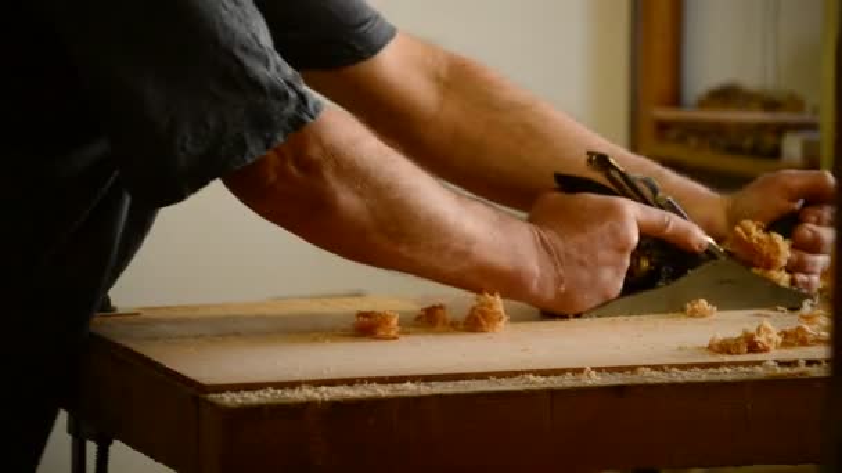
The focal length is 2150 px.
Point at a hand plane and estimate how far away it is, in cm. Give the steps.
Position in the image: (673, 264)
Edges: (554, 176), (798, 306)
Size in the image = √((798 - 554)² + (306 - 176)²) = 276 px
True size ≈ 26.0 cm
Depth = focal length × true size / size in the image = 2150 × 26.0 / 276 = 202.5 cm
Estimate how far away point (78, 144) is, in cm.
185.1
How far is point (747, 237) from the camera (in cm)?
208.9
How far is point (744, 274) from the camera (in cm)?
203.7
